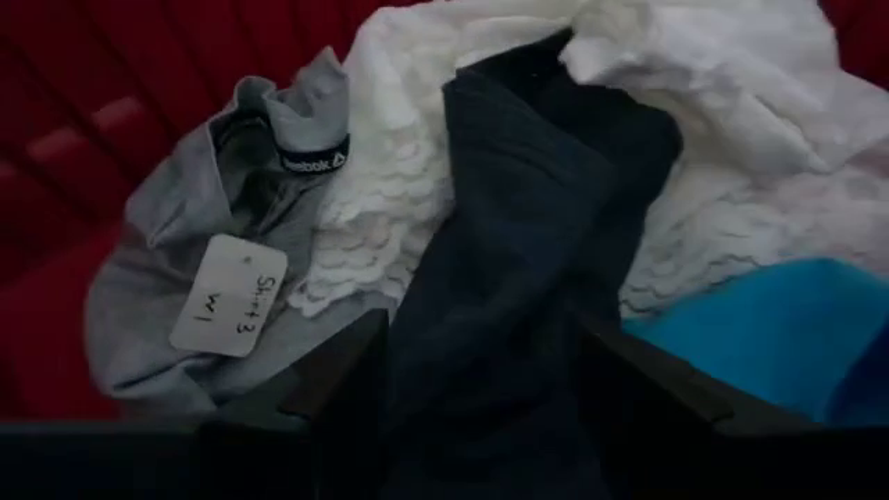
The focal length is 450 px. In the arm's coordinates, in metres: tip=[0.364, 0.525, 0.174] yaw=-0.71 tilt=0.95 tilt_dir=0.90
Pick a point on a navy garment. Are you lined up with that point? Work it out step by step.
Navy garment: pixel (566, 152)
Spot straight below the gripper: (486, 400)
Gap right in the image ≈ 0.033 m
Gap up in the image ≈ 0.080 m
Image right, in the arm's axes = (cos(yaw), sin(yaw)) = (cos(-0.71), sin(-0.71)) = (0.758, -0.652)
Image up, in the arm's axes = (-sin(yaw), cos(yaw)) = (0.652, 0.758)
Move = gap right · image right + gap up · image up = 0.033 · (0.758, -0.652) + 0.080 · (0.652, 0.758) = (0.077, 0.039) m
Target = tip + move = (0.364, 0.525) + (0.077, 0.039) = (0.441, 0.564) m
Distance to move = √(0.077² + 0.039²) = 0.086 m
Lined up (within 0.02 m)? 0.086 ≥ 0.02, so no
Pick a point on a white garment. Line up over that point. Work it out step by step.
White garment: pixel (770, 200)
Spot straight below the gripper: (486, 400)
Gap right in the image ≈ 0.134 m
Gap up in the image ≈ 0.091 m
Image right, in the arm's axes = (cos(yaw), sin(yaw)) = (cos(-0.71), sin(-0.71)) = (0.758, -0.652)
Image up, in the arm's axes = (-sin(yaw), cos(yaw)) = (0.652, 0.758)
Move = gap right · image right + gap up · image up = 0.134 · (0.758, -0.652) + 0.091 · (0.652, 0.758) = (0.161, -0.018) m
Target = tip + move = (0.364, 0.525) + (0.161, -0.018) = (0.525, 0.507) m
Distance to move = √(0.161² + (-0.018)²) = 0.162 m
Already lined up (within 0.02 m)? 0.162 ≥ 0.02, so no
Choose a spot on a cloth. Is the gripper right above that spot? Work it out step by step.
Cloth: pixel (236, 186)
Spot straight below the gripper: (486, 400)
Gap right in the image ≈ -0.113 m
Gap up in the image ≈ 0.099 m
Image right, in the arm's axes = (cos(yaw), sin(yaw)) = (cos(-0.71), sin(-0.71)) = (0.758, -0.652)
Image up, in the arm's axes = (-sin(yaw), cos(yaw)) = (0.652, 0.758)
Move = gap right · image right + gap up · image up = -0.113 · (0.758, -0.652) + 0.099 · (0.652, 0.758) = (-0.021, 0.149) m
Target = tip + move = (0.364, 0.525) + (-0.021, 0.149) = (0.343, 0.674) m
Distance to move = √((-0.021)² + 0.149²) = 0.150 m
Lined up (within 0.02 m)? 0.150 ≥ 0.02, so no
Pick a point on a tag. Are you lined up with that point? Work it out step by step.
Tag: pixel (242, 270)
Spot straight below the gripper: (486, 400)
Gap right in the image ≈ -0.105 m
Gap up in the image ≈ 0.061 m
Image right, in the arm's axes = (cos(yaw), sin(yaw)) = (cos(-0.71), sin(-0.71)) = (0.758, -0.652)
Image up, in the arm's axes = (-sin(yaw), cos(yaw)) = (0.652, 0.758)
Move = gap right · image right + gap up · image up = -0.105 · (0.758, -0.652) + 0.061 · (0.652, 0.758) = (-0.040, 0.115) m
Target = tip + move = (0.364, 0.525) + (-0.040, 0.115) = (0.324, 0.640) m
Distance to move = √((-0.040)² + 0.115²) = 0.122 m
Lined up (within 0.02 m)? 0.122 ≥ 0.02, so no
